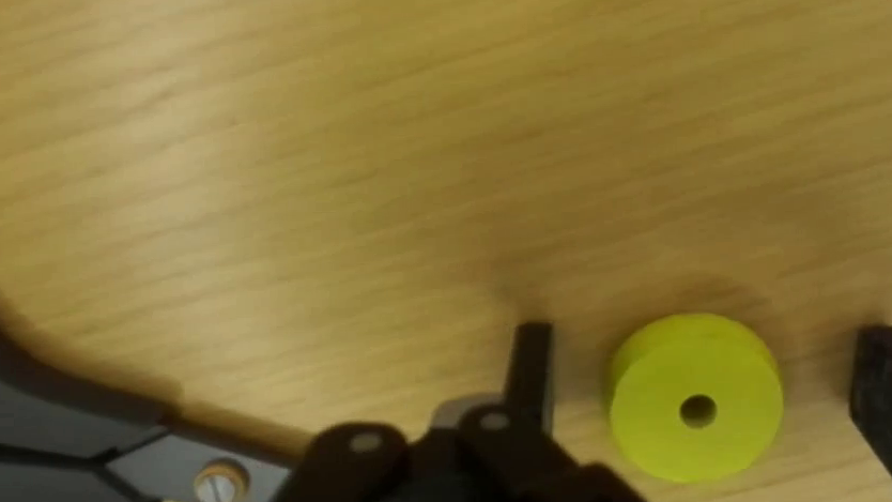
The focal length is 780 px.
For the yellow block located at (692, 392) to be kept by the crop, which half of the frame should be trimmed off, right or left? Left
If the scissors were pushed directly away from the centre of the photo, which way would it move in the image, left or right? Left
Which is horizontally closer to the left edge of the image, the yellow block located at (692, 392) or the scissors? The scissors
